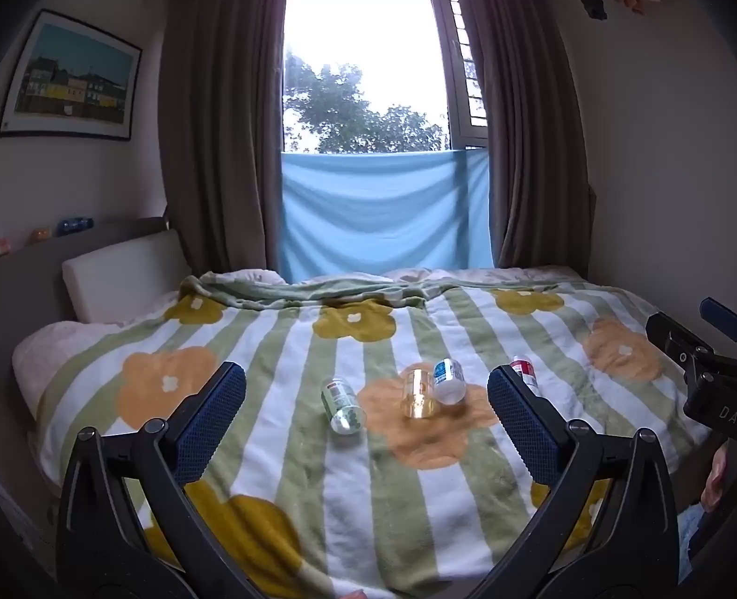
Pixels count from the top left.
Input: Along the optical axis, what's the offset from the point at (505, 446) to the point at (294, 347)?
Output: 0.333 meters
Input: How far does the camera sit from the point at (236, 174)?
Output: 1.025 meters
Input: Camera-to-point at (363, 122) range?
Output: 1.216 meters
Input: Along the viewing direction, how far away is the point at (196, 189)?
Output: 1.062 meters
Input: How far from the camera would you say the point at (473, 166) is?
Output: 1.260 meters
Input: I'm wondering how far the point at (505, 446) is from the point at (236, 174).
Output: 1.249 meters
